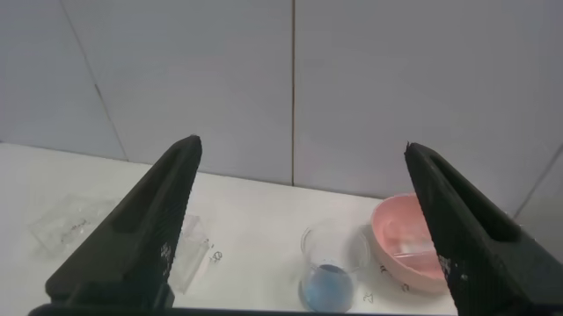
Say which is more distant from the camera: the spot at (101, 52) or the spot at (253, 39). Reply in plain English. Between the spot at (101, 52) and the spot at (253, 39), the greater distance from the camera belongs to the spot at (101, 52).
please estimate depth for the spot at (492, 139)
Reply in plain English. The camera's distance to the spot at (492, 139) comes out to 43.2 cm.
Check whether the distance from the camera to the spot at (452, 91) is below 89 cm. Yes.
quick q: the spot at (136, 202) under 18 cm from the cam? Yes.
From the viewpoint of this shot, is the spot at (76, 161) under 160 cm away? Yes.
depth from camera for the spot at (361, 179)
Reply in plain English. The spot at (361, 179) appears at a camera distance of 53.7 cm.
